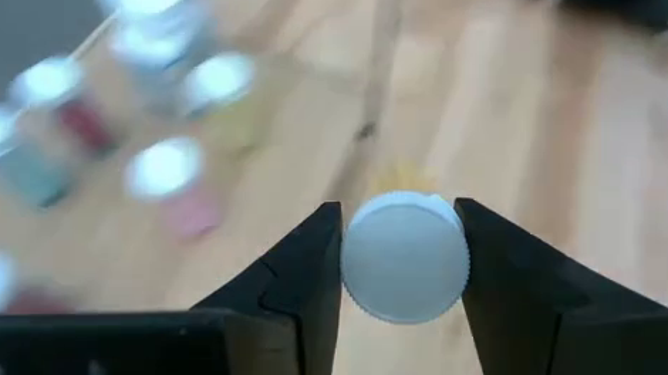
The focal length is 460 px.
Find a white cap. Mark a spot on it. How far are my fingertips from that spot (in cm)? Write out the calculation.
Where the fingertips would meet: at (395, 222), depth ≈ 11.0 cm
White cap: at (407, 257), depth ≈ 9.0 cm
Ahead = object depth - fingertip depth = 9.0 - 11.0 = -2.0 cm
Right of the fingertips ≈ 0.0 cm
Down from the fingertips ≈ 0.3 cm
Straight-line distance = √(ahead² + right² + down²) = √((-2.0)² + 0.0² + 0.3²) = 2.0 cm
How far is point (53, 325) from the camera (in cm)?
3.5
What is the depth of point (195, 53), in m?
0.258
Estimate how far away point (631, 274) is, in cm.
29.8
